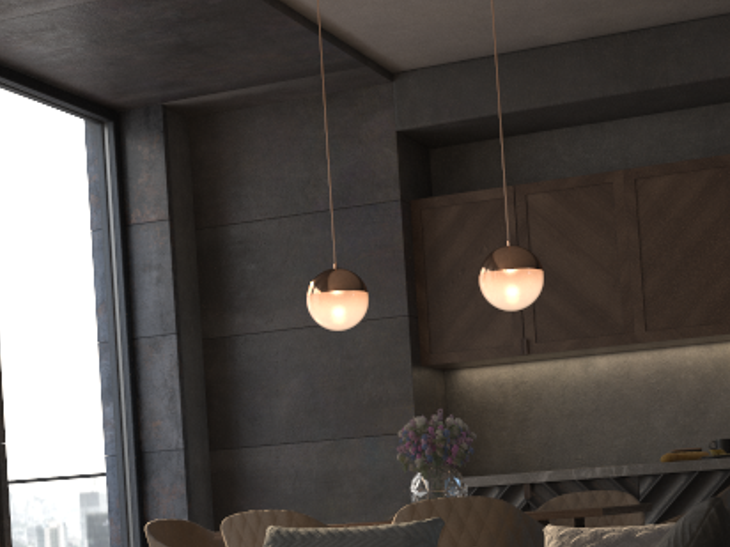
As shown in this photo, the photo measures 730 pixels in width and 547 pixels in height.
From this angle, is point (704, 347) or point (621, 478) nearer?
point (621, 478)

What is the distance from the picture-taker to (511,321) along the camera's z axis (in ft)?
26.1

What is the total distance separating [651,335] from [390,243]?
1422 mm

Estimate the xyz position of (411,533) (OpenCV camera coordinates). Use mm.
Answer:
(123, 680, 4051)

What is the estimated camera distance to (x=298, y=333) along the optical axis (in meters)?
8.26

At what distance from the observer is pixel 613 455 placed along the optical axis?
26.3ft

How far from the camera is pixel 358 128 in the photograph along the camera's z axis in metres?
8.26

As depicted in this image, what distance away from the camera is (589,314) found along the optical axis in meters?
7.81

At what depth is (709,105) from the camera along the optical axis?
317 inches

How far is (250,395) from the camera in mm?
8328

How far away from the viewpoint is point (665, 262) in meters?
7.70

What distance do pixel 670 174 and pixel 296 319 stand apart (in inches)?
81.1

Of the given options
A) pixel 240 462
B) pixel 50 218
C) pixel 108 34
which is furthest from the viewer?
pixel 240 462

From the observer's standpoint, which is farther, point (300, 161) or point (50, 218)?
point (300, 161)

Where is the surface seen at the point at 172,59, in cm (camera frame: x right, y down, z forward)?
(-90, -100, 760)

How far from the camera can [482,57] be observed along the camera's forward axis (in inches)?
317

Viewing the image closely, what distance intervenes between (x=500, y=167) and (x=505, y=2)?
1383mm

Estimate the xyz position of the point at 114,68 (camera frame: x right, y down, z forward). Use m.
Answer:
(-1.19, -0.97, 7.68)

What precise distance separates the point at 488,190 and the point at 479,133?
0.40 m

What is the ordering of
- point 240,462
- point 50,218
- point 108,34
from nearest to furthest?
point 108,34 → point 50,218 → point 240,462

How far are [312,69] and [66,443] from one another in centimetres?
220

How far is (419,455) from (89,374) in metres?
2.67
